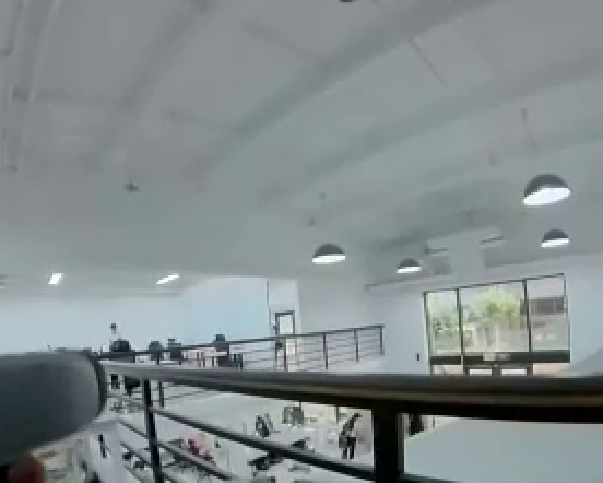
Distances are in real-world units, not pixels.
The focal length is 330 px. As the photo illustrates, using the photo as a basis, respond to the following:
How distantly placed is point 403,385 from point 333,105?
3693 mm

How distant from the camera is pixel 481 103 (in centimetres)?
365.8

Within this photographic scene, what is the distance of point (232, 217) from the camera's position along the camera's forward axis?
541.7 cm

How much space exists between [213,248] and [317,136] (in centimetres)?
229.2

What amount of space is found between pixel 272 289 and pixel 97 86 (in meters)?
4.204

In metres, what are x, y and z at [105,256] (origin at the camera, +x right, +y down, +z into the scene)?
(-2.562, 0.111, 3.988)

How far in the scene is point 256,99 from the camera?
11.704 feet

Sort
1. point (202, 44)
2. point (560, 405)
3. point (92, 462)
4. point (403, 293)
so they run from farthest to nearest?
point (403, 293), point (202, 44), point (92, 462), point (560, 405)

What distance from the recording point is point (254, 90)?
3.429 m

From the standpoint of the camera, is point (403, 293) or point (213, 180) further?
point (403, 293)

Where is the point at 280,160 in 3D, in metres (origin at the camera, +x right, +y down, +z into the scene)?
(-0.288, -1.153, 4.775)

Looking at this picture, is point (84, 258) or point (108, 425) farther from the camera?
point (84, 258)

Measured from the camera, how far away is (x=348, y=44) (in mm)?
2980

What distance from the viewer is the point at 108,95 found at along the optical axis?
9.575 ft

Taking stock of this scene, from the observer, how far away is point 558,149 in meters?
4.271

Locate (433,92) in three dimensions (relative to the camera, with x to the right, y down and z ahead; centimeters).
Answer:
(146.7, -171.1, 362.8)

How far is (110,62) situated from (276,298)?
4413 mm

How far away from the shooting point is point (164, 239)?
4602 millimetres

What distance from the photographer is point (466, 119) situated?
391.2 cm

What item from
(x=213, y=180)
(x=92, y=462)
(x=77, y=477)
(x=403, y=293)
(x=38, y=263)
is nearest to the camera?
(x=77, y=477)

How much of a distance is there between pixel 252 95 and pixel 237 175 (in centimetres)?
168.6

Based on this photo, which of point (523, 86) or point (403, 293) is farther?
point (403, 293)

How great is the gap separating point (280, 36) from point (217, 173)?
2.415 meters
